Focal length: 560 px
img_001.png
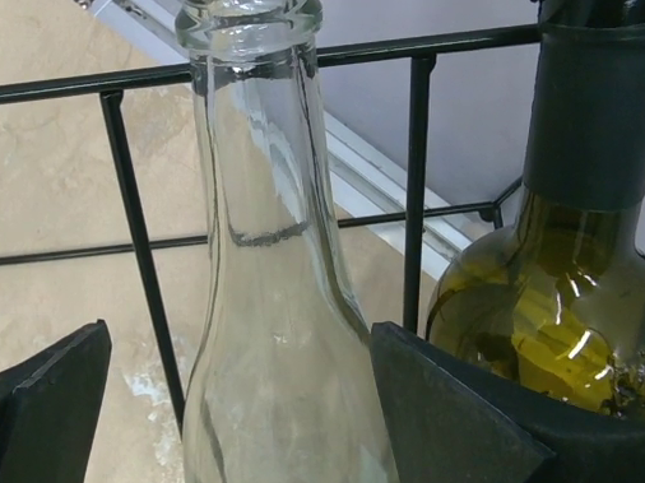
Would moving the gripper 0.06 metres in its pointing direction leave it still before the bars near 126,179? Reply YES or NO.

NO

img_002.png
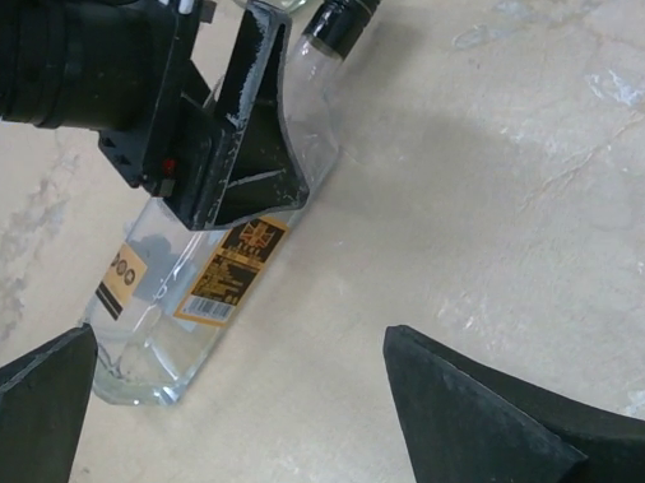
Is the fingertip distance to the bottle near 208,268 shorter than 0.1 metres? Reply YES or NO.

NO

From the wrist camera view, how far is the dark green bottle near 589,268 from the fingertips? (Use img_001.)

about 0.092 metres

